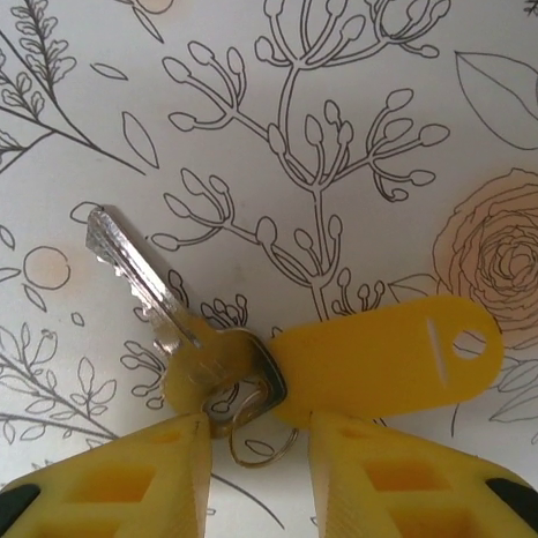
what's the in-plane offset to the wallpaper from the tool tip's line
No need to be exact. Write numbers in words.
right zero inches, up two inches
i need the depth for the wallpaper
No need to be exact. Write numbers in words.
three inches
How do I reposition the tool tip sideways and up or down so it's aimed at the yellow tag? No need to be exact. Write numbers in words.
right one inch, up zero inches
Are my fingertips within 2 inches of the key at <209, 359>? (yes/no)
yes
